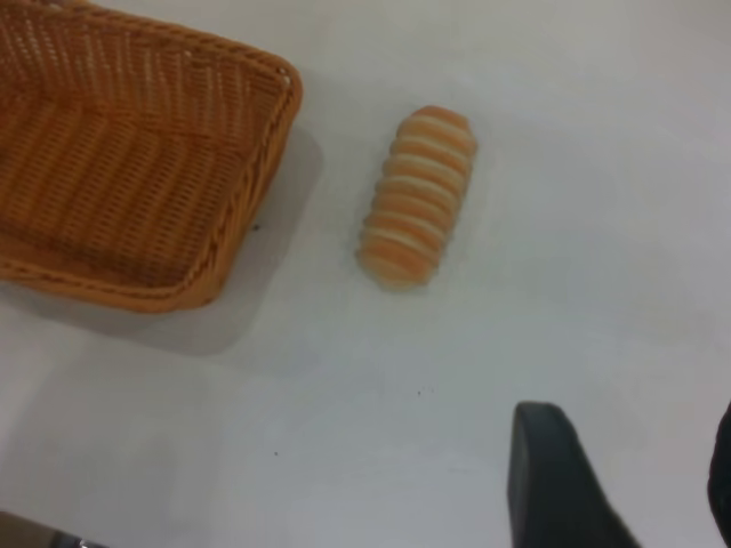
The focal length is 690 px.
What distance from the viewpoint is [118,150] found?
0.564 m

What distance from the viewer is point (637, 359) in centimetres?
47.8

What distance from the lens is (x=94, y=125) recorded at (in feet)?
1.881

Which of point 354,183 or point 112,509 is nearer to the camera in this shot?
point 112,509

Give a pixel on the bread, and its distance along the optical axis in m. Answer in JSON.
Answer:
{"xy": [417, 196], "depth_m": 0.494}

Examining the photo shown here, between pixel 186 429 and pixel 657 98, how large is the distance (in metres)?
0.442

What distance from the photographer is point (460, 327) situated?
49.5cm

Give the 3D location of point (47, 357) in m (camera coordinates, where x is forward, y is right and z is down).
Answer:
(0.508, -0.226, 0.057)

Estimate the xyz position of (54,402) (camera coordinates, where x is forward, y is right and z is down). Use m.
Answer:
(0.494, -0.215, 0.087)

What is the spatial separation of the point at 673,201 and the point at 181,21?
0.443m

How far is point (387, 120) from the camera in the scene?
571 millimetres

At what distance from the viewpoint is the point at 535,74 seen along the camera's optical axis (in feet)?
1.899

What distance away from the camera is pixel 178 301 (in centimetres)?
41.7

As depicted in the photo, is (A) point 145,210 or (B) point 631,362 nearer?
(B) point 631,362

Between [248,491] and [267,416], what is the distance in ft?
0.166

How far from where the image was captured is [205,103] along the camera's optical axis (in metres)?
0.536

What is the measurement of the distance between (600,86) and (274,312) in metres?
0.321
